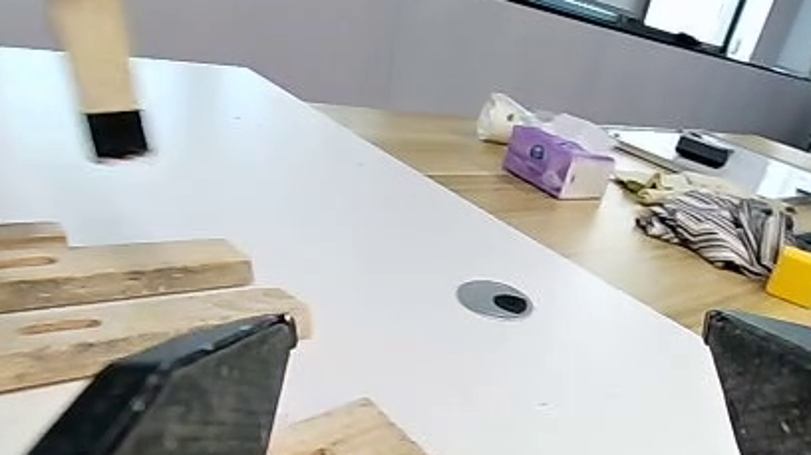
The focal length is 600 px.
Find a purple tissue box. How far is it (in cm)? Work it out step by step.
Pixel: (551, 161)
Endpoints: (510, 147), (604, 185)
Span in the image = √((604 - 510)² + (185 - 147)²) = 101 px
Actual span ≈ 14.5 cm
Distance from the camera = focal length · actual span / span in the image = 600 · 14.5 / 101 = 86.1 cm
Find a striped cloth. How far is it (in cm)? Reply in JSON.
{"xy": [732, 231], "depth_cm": 73.2}
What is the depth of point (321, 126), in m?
0.823
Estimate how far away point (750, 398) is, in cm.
8.8
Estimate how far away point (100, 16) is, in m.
0.260
